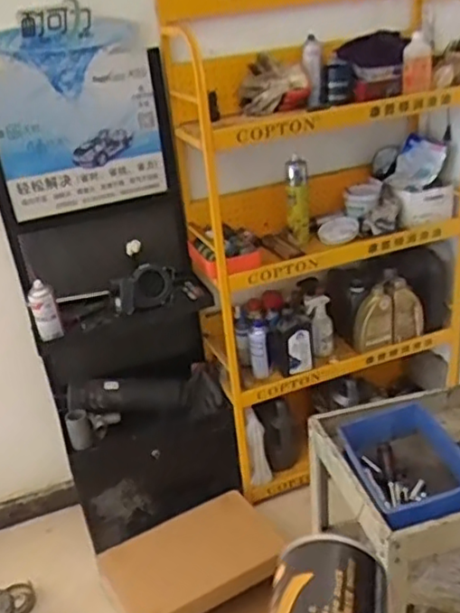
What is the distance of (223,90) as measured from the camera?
183.6 cm

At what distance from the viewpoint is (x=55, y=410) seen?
2002 mm

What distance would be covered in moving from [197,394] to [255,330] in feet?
0.880

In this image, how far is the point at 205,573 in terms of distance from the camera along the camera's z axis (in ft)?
6.139

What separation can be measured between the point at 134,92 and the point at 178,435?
1.011 metres

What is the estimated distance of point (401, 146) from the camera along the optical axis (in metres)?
2.116

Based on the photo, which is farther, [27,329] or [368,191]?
[368,191]

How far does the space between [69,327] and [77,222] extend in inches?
11.62

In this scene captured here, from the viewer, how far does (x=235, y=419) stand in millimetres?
2006

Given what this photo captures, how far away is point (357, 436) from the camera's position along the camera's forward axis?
1.246m

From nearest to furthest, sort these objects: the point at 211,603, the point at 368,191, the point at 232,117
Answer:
the point at 211,603
the point at 232,117
the point at 368,191

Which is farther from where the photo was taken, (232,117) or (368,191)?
(368,191)

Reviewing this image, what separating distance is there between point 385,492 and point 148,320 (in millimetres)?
896

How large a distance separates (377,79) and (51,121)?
882 millimetres

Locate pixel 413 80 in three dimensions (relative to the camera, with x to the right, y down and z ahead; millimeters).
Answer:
(500, -614, 1781)

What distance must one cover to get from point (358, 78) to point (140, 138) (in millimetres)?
614

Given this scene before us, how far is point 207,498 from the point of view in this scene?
81.21 inches

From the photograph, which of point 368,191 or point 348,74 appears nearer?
point 348,74

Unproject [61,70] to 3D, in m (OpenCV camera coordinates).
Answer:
(-0.424, -0.591, 1.636)

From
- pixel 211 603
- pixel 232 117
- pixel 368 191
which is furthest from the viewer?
pixel 368 191

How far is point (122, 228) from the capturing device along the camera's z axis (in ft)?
6.148

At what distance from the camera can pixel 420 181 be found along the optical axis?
6.741 ft

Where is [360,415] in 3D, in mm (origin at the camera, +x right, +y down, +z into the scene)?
(256, 215, 1252)
